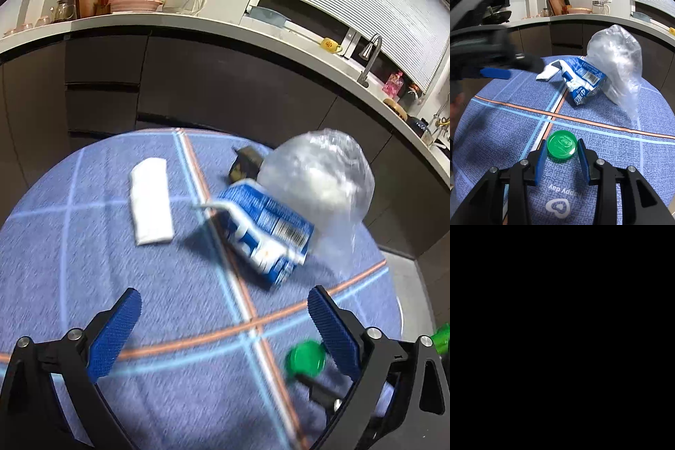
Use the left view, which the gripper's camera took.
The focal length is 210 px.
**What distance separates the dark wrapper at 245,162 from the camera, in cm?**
25.9

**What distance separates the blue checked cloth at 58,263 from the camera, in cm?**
15.1

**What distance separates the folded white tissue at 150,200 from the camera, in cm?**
21.6

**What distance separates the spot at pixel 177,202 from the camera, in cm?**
24.0

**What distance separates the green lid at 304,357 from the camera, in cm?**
15.9

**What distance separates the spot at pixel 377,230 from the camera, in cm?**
113.6

